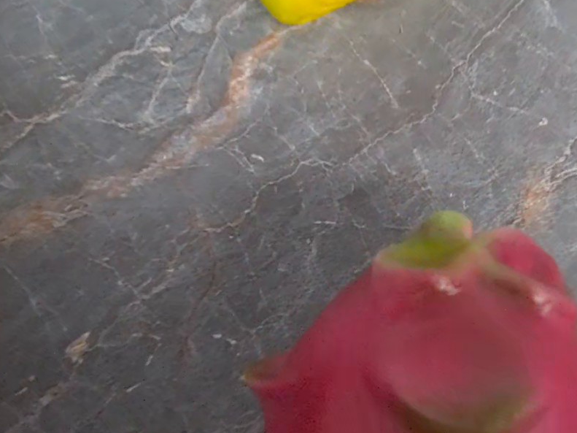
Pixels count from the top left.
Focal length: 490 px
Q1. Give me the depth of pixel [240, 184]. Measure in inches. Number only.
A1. 6.8

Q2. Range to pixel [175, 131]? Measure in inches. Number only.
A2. 7.1

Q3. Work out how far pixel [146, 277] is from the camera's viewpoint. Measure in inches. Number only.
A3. 6.6

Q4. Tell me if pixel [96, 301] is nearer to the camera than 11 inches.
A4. Yes

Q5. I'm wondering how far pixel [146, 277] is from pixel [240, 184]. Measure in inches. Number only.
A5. 1.5

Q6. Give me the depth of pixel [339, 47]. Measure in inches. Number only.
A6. 7.3

